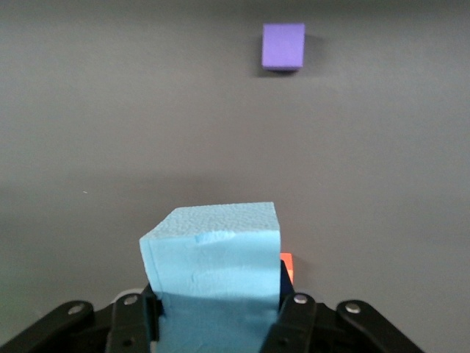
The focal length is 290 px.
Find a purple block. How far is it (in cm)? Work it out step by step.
Pixel: (283, 46)
Edges: (261, 47), (304, 47)
Size in pixels = 304 - 261 = 43 px
Actual size ≈ 6.5 cm
Depth = focal length × actual size / size in pixels = 290 × 6.5 / 43 = 43.8 cm
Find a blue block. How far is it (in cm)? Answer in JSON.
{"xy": [213, 276], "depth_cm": 12.4}
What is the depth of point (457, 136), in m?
0.485
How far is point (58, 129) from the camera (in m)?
0.577
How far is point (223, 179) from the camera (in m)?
0.558
